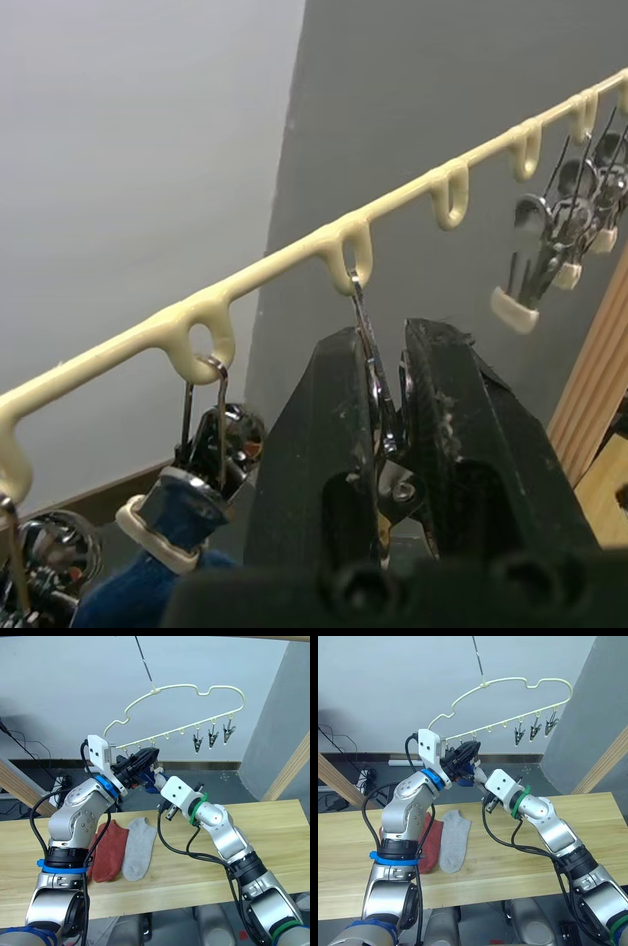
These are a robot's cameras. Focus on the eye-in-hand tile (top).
Prompt: Tell me if the point at column 21, row 33 is farther away than the point at column 284, row 45.
Response: no

Prompt: Report the depth value at the point at column 443, row 335. In m, please. A rough figure will do.
Response: The depth at the point at column 443, row 335 is 0.09 metres.

Prompt: Can you tell how far the point at column 296, row 44 is from the camera in m? A rough figure will do.
Response: From where the picture was taken, the point at column 296, row 44 is about 0.85 metres away.

Prompt: how far away is the point at column 574, row 451 from the camera in this shot
In m, please. A rough figure will do.
Response: From where the picture was taken, the point at column 574, row 451 is about 0.43 metres away.

Prompt: I'd like the distance from the camera to the point at column 612, row 540. In m, please. A rough figure will do.
Response: The point at column 612, row 540 has a depth from the camera of 0.36 metres.

Prompt: Using depth, how far is the point at column 21, row 33 from the point at column 443, row 335 in m? A rough figure will do.
Response: The vector from the point at column 21, row 33 to the point at column 443, row 335 has a length of 0.72 metres.

Prompt: Range to the point at column 36, row 77 in m? A rough figure will do.
Response: The estimated depth of the point at column 36, row 77 from the camera is 0.65 metres.

